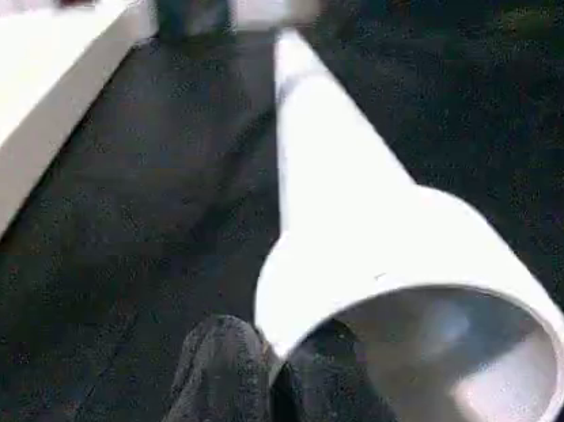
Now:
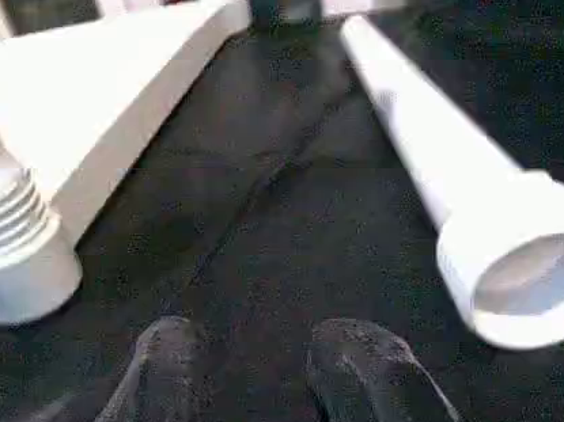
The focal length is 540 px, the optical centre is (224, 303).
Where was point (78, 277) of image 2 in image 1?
out of view
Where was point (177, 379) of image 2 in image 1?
on the gripper
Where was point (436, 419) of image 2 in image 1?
on the gripper
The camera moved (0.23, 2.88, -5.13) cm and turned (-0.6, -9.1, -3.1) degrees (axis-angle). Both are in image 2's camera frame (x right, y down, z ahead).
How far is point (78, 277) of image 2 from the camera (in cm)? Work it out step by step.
In image 1: out of view, so can't triangulate
Depth ≈ 26.3 cm
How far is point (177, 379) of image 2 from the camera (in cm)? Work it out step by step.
In image 1: it moves with the camera, so can't triangulate
Depth ≈ 8.4 cm
